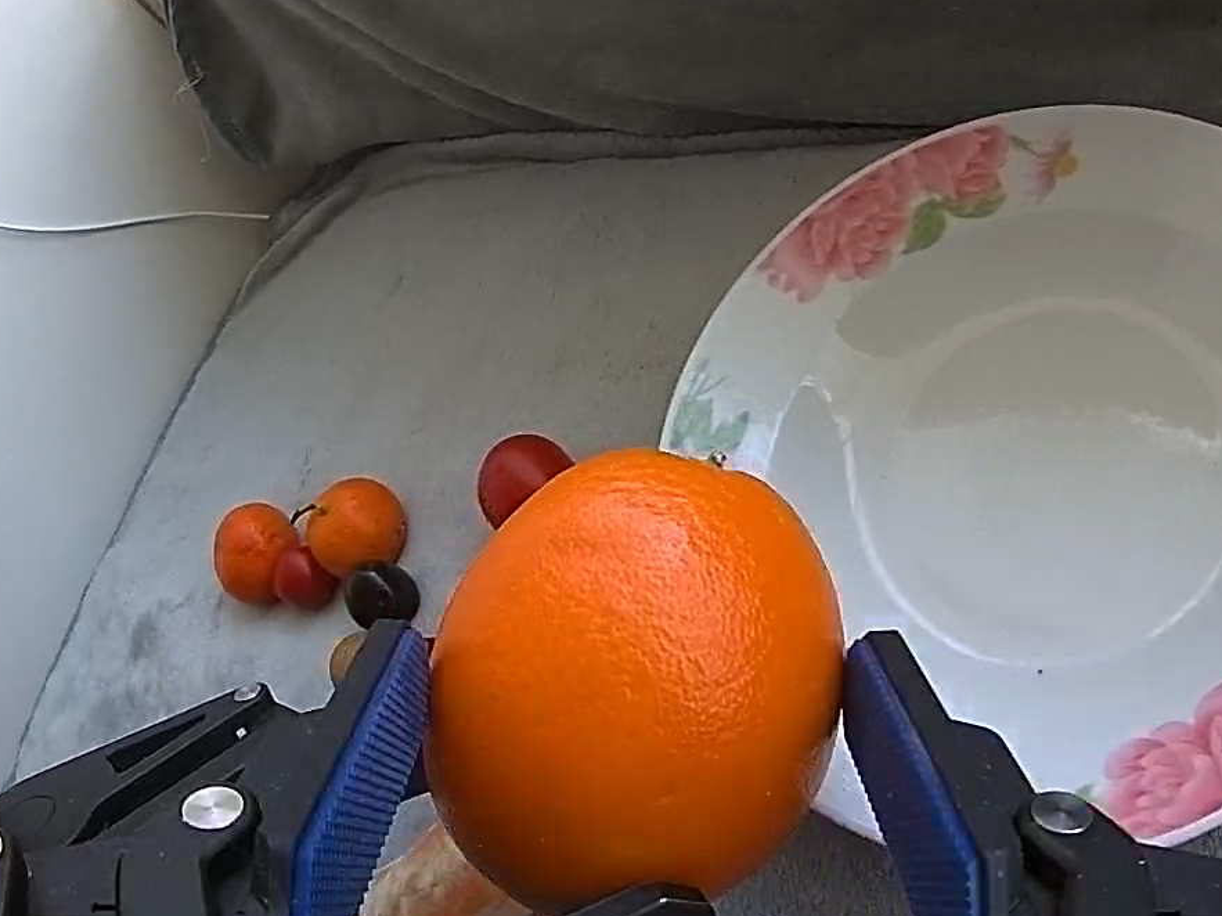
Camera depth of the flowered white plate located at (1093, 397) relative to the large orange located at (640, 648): farther.
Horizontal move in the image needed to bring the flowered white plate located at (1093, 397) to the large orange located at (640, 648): left.
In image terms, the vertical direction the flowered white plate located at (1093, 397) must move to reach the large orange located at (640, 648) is down.
